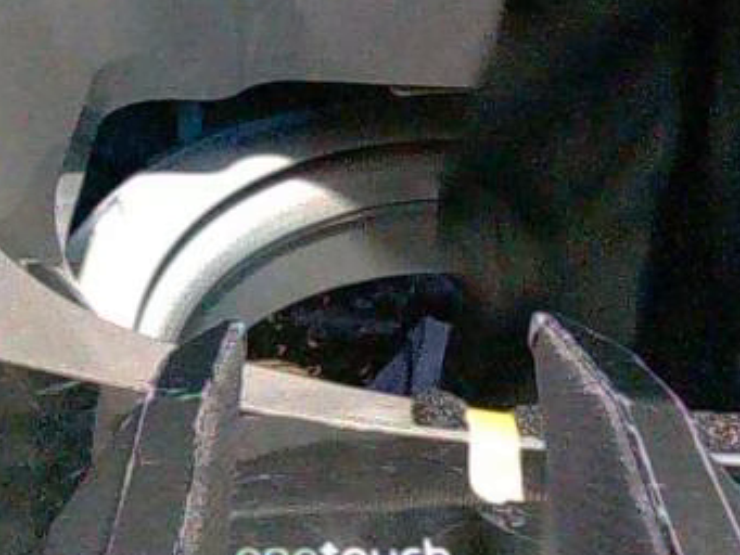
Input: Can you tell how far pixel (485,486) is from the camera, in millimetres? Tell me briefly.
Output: The camera is separated from pixel (485,486) by 143 mm.
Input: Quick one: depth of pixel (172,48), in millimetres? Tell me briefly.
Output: Seen from the camera, pixel (172,48) lies at a depth of 374 mm.
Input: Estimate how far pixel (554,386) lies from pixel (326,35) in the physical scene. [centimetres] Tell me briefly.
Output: Pixel (326,35) and pixel (554,386) are 32.7 cm apart.
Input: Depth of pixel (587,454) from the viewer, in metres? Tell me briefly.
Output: Pixel (587,454) sits 0.093 m from the camera.
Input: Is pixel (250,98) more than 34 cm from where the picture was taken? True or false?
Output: true
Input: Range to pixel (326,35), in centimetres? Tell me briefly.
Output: Measured from the camera, pixel (326,35) is 40.5 cm away.
